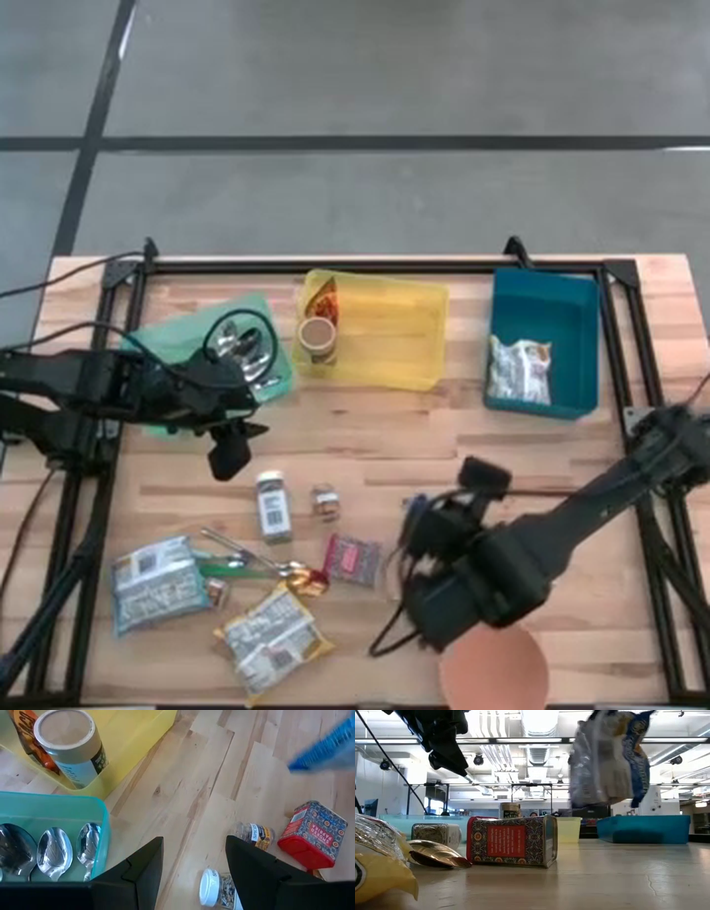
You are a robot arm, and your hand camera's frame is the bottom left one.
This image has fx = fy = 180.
- In the camera's picture, would you move the gripper up or down to point at the can at (69, 746)?
- Up
- To grab the can at (69, 746), do I steer left or right?
- Left
- Approach-axis distance from fingertips to the can at (69, 746), please.
- 9.2 cm
